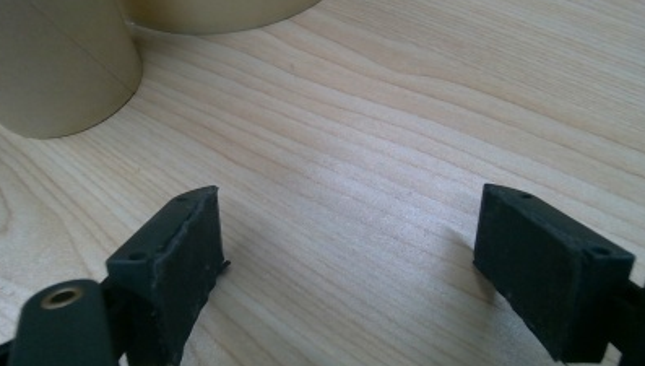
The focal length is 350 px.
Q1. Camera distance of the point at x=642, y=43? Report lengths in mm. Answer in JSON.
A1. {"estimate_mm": 151}

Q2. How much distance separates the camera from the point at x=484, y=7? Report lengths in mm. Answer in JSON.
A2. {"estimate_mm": 162}

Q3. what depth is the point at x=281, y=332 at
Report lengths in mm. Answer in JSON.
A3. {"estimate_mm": 94}

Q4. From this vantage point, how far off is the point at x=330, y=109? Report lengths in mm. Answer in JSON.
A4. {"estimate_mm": 132}

